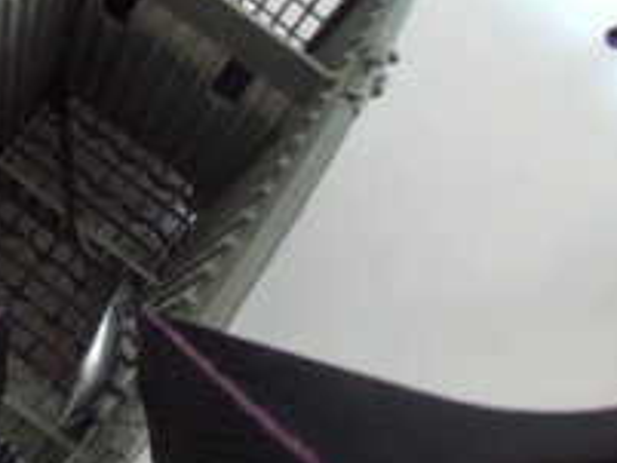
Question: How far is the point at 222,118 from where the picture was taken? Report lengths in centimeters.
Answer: Roughly 20cm from the viewpoint.

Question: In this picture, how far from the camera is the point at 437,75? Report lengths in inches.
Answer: Its depth is about 13in.

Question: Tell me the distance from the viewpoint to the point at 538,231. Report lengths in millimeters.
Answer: Its depth is about 331mm.

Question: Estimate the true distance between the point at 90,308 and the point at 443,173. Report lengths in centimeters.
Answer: About 17cm, straight-line.

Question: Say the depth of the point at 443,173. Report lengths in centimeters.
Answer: About 31cm.

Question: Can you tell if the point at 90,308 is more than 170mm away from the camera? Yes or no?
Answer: Yes

